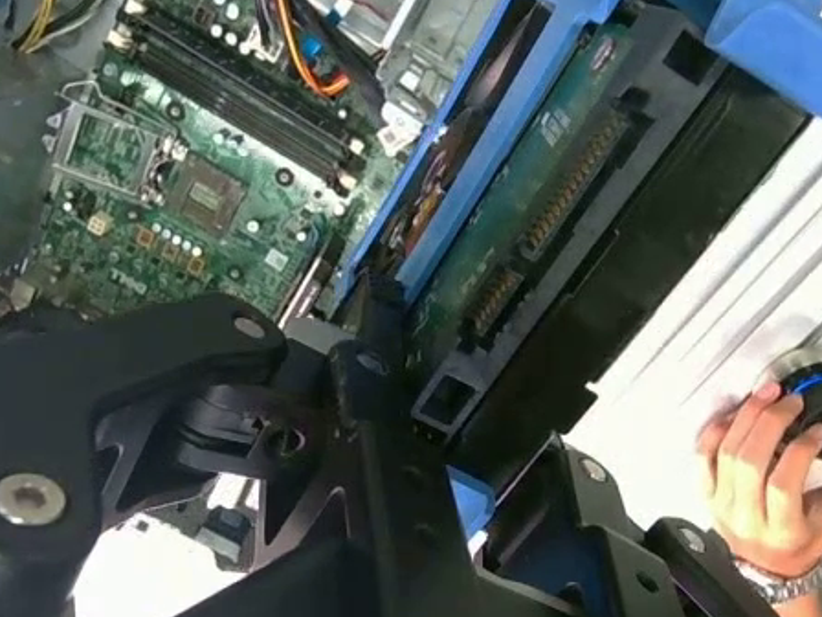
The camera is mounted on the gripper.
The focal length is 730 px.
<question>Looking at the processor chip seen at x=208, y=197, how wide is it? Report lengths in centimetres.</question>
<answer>4.0</answer>
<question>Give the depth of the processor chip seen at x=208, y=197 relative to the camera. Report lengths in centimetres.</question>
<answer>46.1</answer>
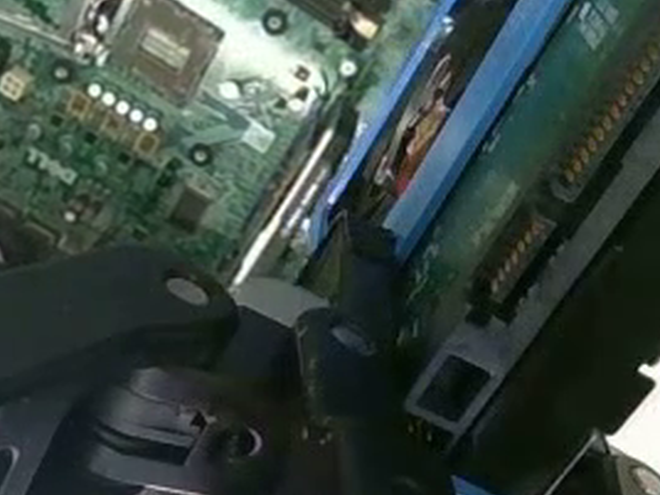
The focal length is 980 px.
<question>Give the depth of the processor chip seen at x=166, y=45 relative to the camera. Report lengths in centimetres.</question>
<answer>44.9</answer>
